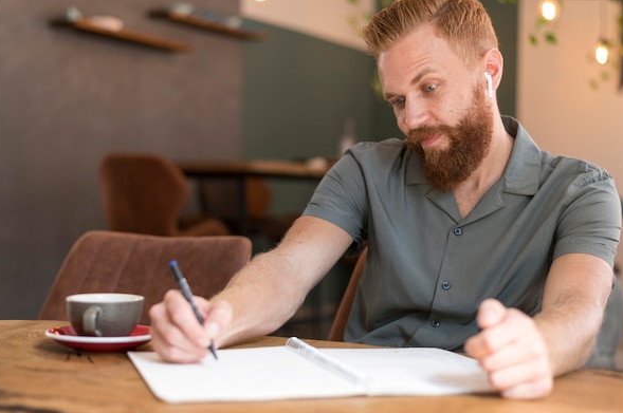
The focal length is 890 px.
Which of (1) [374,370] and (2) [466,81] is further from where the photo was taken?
(2) [466,81]

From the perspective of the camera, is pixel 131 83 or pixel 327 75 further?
pixel 327 75

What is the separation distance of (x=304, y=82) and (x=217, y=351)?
585 centimetres

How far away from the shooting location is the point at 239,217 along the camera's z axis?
4.99 metres

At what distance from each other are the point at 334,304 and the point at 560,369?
5981 millimetres

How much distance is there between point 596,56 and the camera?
614 centimetres

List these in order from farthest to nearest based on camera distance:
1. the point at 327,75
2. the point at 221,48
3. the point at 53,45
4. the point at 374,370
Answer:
the point at 327,75 > the point at 221,48 > the point at 53,45 > the point at 374,370

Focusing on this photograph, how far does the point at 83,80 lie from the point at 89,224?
82 centimetres

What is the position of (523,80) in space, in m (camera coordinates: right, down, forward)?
(1.69, -1.01, 7.14)

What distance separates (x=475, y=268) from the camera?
5.35ft

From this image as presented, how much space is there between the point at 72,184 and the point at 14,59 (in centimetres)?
76

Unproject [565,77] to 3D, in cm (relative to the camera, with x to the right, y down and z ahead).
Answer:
(199, -101, 703)

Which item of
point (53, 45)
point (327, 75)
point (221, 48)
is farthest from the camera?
point (327, 75)

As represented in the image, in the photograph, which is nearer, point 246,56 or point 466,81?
point 466,81

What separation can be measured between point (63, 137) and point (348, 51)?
328cm

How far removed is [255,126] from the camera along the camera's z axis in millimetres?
6526

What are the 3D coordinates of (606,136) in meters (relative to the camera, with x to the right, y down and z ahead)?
(2.28, -0.54, 6.92)

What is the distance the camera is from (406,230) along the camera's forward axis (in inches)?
68.3

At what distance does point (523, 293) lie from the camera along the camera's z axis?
1.61m

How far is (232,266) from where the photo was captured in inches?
74.5

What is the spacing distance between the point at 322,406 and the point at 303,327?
537cm

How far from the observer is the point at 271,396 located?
3.18 feet

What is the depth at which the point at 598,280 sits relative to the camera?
1348 mm
